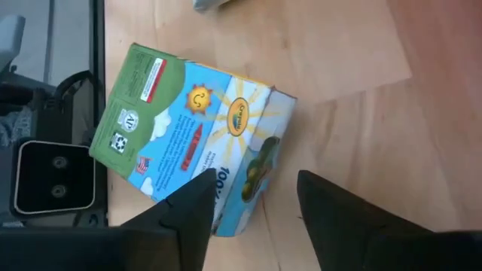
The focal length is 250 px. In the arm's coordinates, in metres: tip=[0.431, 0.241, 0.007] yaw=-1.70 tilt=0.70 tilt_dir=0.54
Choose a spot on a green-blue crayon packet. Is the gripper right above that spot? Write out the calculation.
Green-blue crayon packet: pixel (196, 157)
Where the gripper would land: (261, 179)
Gap right in the image ≈ -0.025 m
Gap up in the image ≈ 0.009 m
Image right, in the arm's axes = (cos(yaw), sin(yaw)) = (cos(-1.70), sin(-1.70)) = (-0.129, -0.992)
Image up, in the arm's axes = (-sin(yaw), cos(yaw)) = (0.992, -0.129)
Move = gap right · image right + gap up · image up = -0.025 · (-0.129, -0.992) + 0.009 · (0.992, -0.129) = (0.012, 0.024) m
New position = tip + move = (0.431, 0.241) + (0.012, 0.024) = (0.443, 0.265) m
Length of the move = √(0.012² + 0.024²) = 0.027 m
Lined up (within 0.02 m)? 0.027 ≥ 0.02, so no
